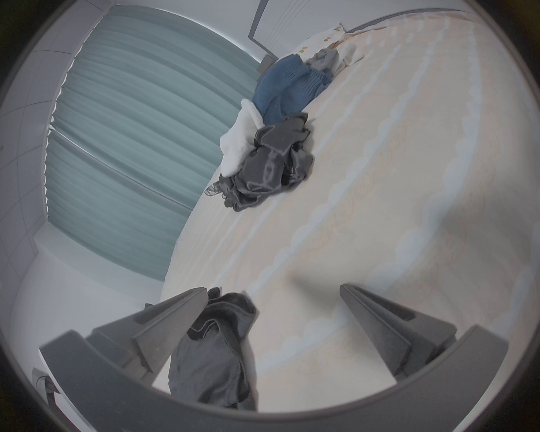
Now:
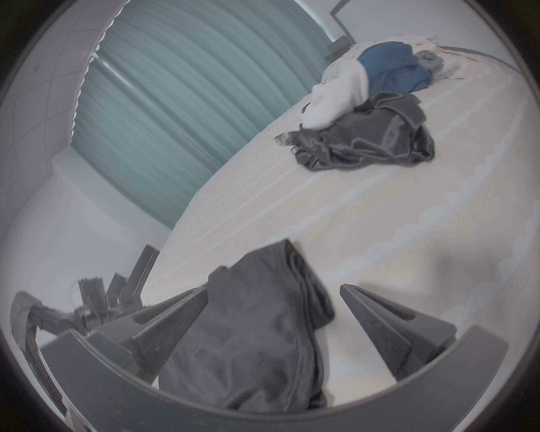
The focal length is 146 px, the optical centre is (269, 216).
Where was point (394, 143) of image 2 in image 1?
[272, 176]
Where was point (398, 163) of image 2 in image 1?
[282, 191]
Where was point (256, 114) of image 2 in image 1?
[211, 152]
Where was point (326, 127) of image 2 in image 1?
[236, 172]
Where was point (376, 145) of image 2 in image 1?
[259, 184]
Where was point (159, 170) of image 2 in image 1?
[136, 228]
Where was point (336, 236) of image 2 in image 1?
[245, 267]
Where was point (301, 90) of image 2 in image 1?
hidden
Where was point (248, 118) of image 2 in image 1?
[204, 158]
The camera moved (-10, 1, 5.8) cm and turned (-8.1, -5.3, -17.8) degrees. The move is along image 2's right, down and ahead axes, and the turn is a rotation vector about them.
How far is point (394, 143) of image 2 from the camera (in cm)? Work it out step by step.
Match in image 1: (272, 176)
Lens distortion: too large to triangulate
Depth ≈ 12.1 cm
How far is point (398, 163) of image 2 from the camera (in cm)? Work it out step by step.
Match in image 1: (282, 191)
Lens distortion: too large to triangulate
Depth ≈ 13.0 cm
